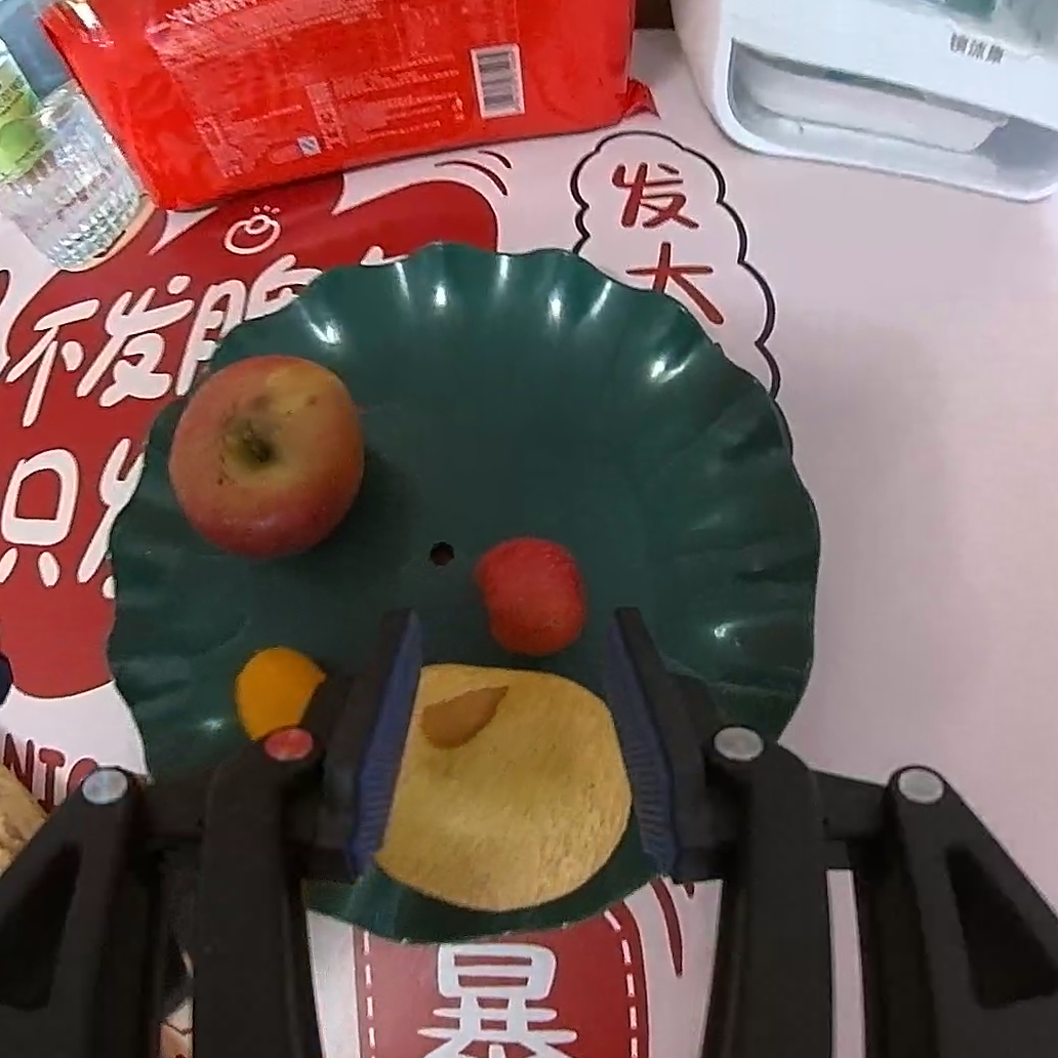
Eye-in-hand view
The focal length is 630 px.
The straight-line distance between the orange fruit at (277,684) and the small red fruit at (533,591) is 8.1 centimetres.
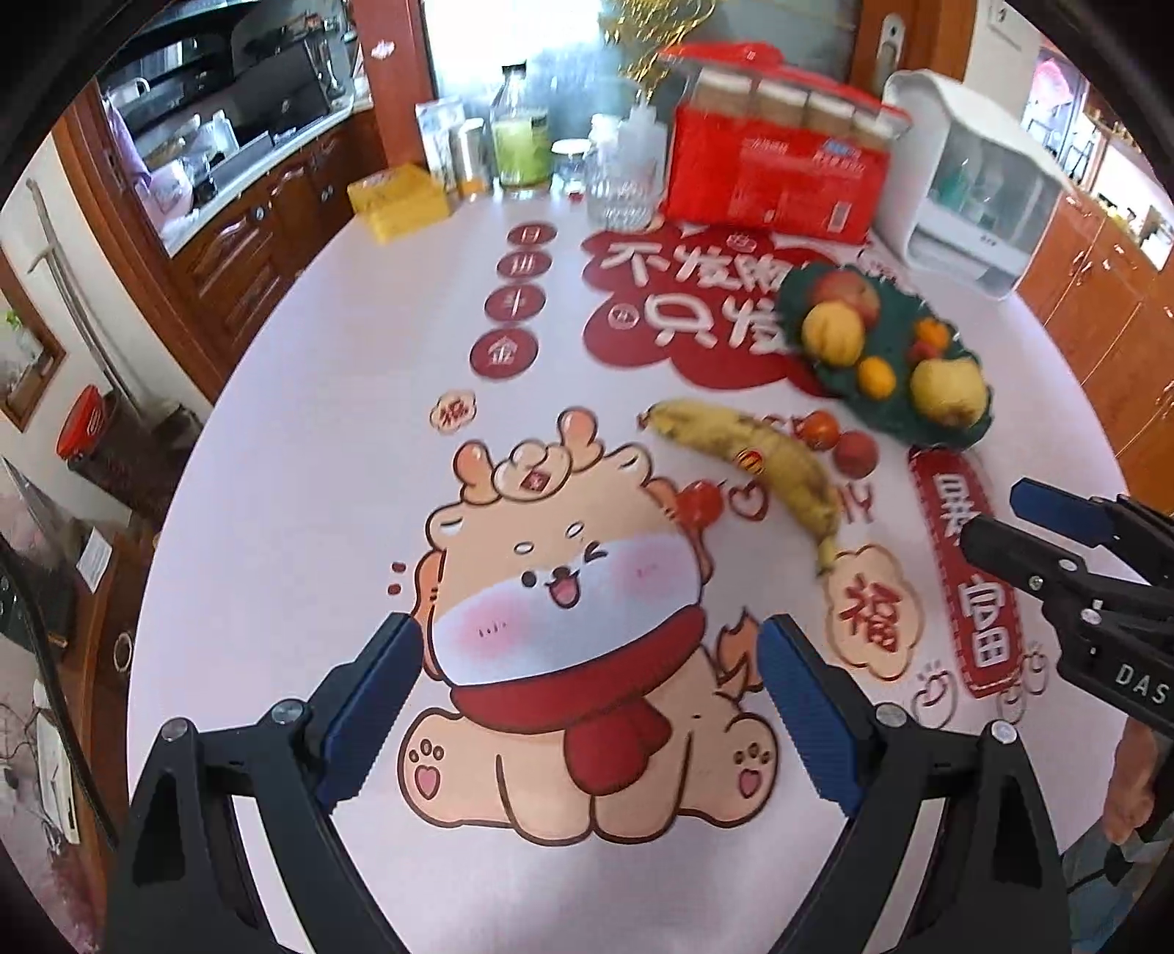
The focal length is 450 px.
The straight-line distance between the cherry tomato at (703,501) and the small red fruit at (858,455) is 11.9 centimetres.
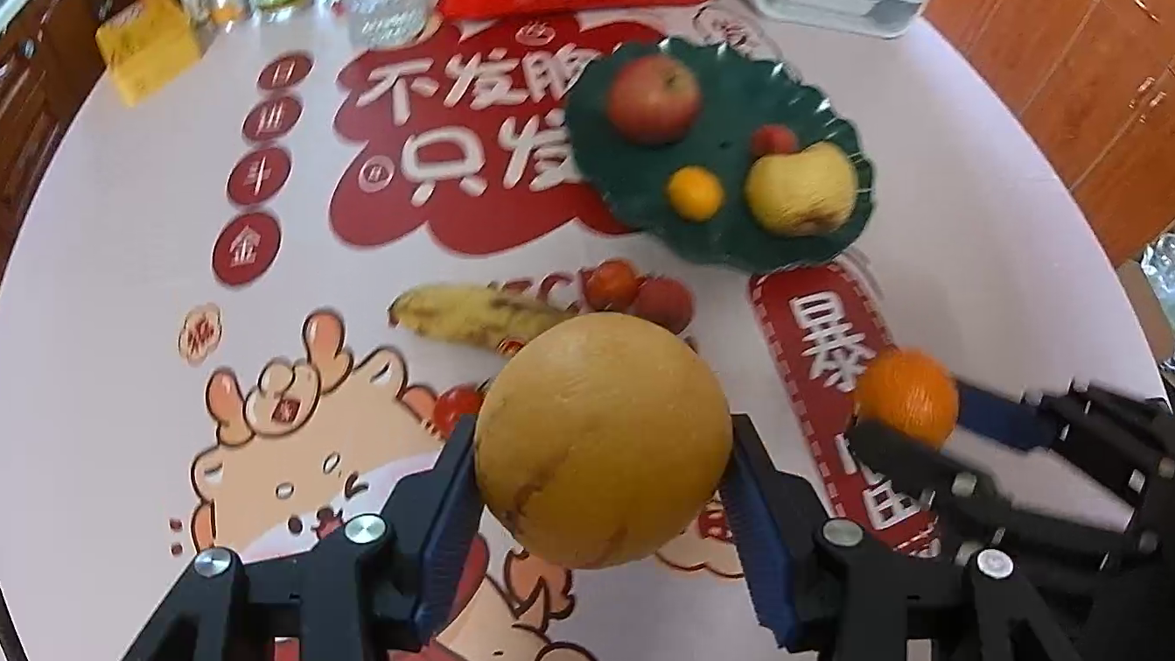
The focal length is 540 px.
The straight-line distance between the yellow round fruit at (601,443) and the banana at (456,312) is 20.0 centimetres.
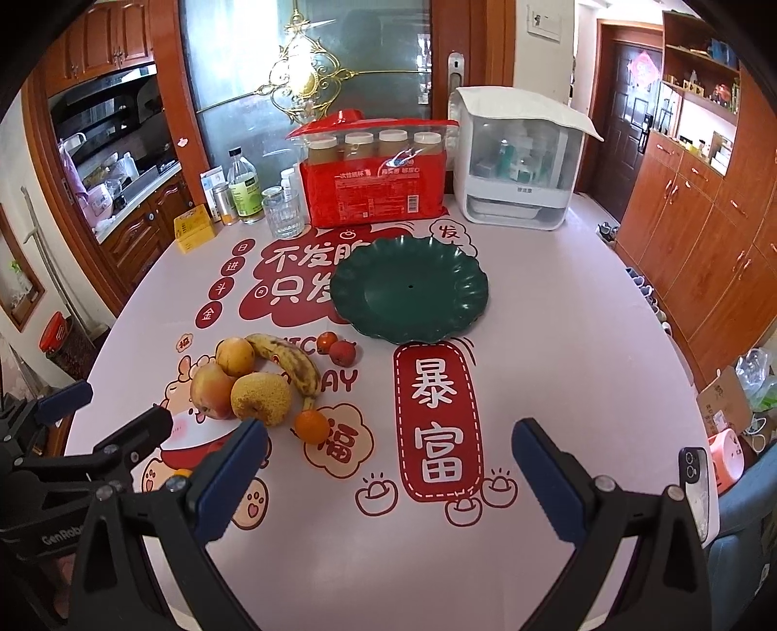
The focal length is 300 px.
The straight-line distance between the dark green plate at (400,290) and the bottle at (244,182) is 46.8 centimetres.
